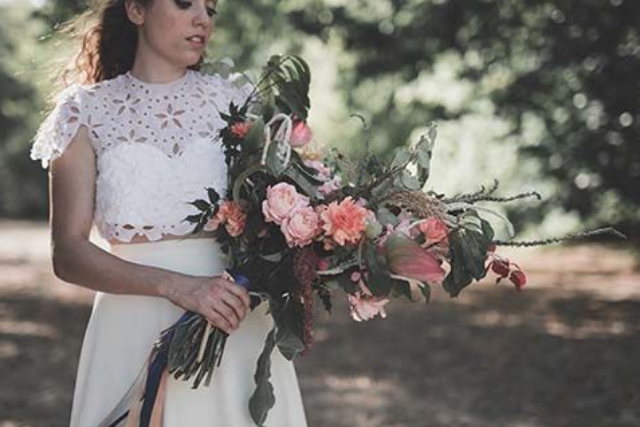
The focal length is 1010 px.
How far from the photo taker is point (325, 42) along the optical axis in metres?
9.59

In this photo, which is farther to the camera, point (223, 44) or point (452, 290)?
point (223, 44)

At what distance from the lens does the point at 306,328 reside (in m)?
2.61

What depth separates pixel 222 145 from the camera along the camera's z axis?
2.85m

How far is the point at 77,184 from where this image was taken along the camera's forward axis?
278 centimetres

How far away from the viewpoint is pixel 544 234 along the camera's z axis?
12.0 metres

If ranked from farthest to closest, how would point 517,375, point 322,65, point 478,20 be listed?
point 322,65
point 478,20
point 517,375

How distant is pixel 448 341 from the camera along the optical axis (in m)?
9.02

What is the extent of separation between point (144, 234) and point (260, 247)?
14.2 inches

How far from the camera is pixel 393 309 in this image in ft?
35.8

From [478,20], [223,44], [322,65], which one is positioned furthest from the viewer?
[322,65]

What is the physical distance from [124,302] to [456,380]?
16.6 feet

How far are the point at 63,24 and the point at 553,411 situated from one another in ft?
14.1

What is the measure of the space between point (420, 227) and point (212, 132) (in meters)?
0.69

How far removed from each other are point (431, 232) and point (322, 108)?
23382 millimetres

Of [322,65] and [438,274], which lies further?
[322,65]

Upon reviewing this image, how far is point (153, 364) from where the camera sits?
2.71 m

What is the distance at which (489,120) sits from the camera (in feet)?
38.4

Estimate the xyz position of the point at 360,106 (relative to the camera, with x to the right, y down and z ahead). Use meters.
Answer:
(0.63, -1.67, 15.82)

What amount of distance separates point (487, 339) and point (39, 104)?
2346 cm

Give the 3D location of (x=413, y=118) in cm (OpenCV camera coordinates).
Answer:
(145, -146, 1562)

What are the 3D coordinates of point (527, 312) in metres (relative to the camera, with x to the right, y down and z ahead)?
(2.11, 1.00, 10.27)
